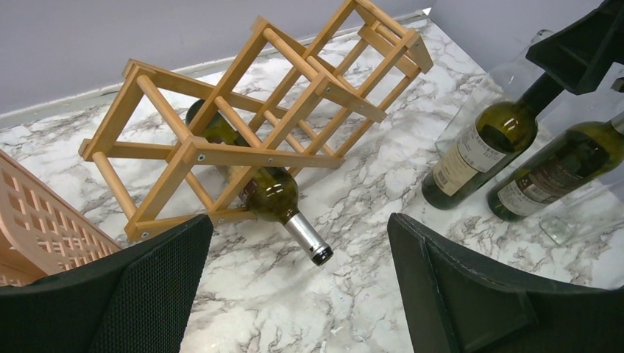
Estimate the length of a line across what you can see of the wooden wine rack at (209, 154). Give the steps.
True size: about 45.2 cm
Opposite edges: (99, 169), (430, 59)
Apparent size = sqrt((430 - 99)^2 + (169 - 59)^2) = 349 px
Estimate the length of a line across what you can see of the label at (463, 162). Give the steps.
True size: about 5.2 cm
Opposite edges: (449, 149), (475, 174)
Apparent size = sqrt((475 - 449)^2 + (174 - 149)^2) = 36 px
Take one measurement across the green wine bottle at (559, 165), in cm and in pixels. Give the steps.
True size: about 7.2 cm
Opposite edges: (547, 144), (573, 190)
Apparent size = sqrt((573 - 547)^2 + (190 - 144)^2) = 53 px
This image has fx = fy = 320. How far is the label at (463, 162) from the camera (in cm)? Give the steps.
Distance from the camera = focal length * true size / apparent size = 320 * 5.2 / 36 = 46.2 cm
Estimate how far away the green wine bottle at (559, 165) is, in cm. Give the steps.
Distance from the camera = focal length * true size / apparent size = 320 * 7.2 / 53 = 43.5 cm
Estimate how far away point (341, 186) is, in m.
0.550
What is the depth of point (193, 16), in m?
0.569
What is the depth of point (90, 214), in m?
0.469
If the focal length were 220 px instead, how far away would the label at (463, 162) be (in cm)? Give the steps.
Distance from the camera = focal length * true size / apparent size = 220 * 5.2 / 36 = 31.8 cm
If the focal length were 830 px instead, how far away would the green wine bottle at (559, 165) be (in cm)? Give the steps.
Distance from the camera = focal length * true size / apparent size = 830 * 7.2 / 53 = 112.8 cm
